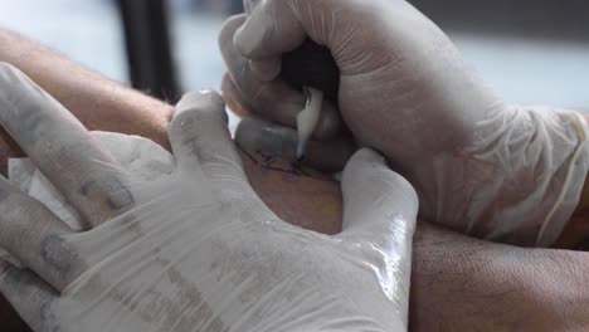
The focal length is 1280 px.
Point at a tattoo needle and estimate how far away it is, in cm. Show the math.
Pixel: (308, 118)
Edge pixels: (298, 159), (316, 89)
Size in pixels = √((316 − 298)² + (159 − 89)²) = 72 px
Physical size ≈ 2.8 cm
Depth = focal length × physical size ÷ size in pixels = 1280 × 2.8 ÷ 72 = 49.8 cm
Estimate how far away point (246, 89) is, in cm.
52.1
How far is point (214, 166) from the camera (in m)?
0.471
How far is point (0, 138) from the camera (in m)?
0.482
